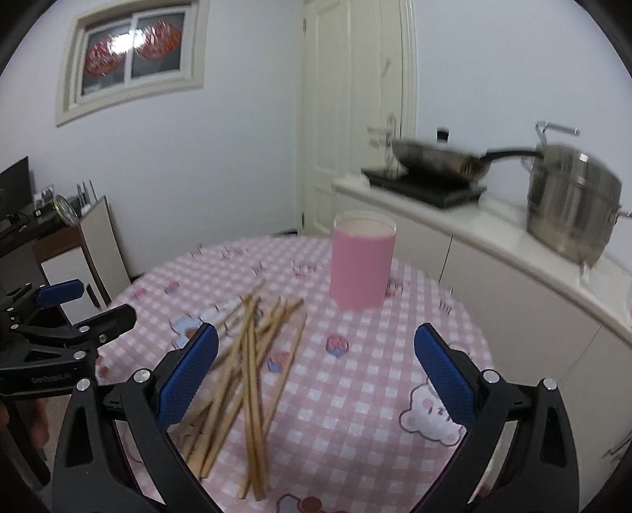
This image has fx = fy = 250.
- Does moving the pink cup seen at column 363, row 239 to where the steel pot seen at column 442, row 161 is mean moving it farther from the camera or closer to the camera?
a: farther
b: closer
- a
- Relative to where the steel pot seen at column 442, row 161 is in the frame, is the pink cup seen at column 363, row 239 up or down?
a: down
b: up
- a
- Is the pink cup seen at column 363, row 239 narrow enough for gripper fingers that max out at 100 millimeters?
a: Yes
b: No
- a
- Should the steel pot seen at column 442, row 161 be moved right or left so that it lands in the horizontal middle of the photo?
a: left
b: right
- a
